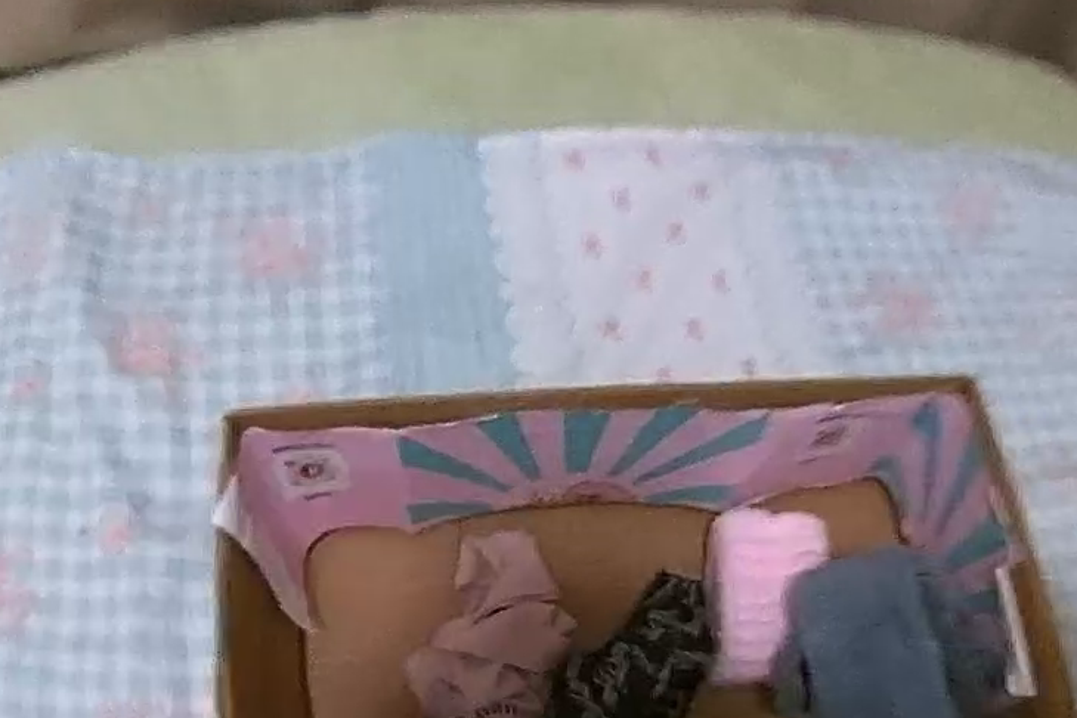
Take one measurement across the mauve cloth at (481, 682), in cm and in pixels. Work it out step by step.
Physical size ≈ 6.0 cm
Opposite edges: (405, 671), (547, 693)
Size in the image = sqrt((547 - 405)^2 + (693 - 671)^2) = 144 px
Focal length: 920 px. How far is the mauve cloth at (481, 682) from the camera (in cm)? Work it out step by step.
Depth = focal length * physical size / size in the image = 920 * 6.0 / 144 = 38.3 cm
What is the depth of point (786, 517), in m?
0.402
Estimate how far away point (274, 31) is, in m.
0.563
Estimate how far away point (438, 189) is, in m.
0.504
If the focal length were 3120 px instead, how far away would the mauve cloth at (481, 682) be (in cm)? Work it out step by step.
Depth = focal length * physical size / size in the image = 3120 * 6.0 / 144 = 130.0 cm
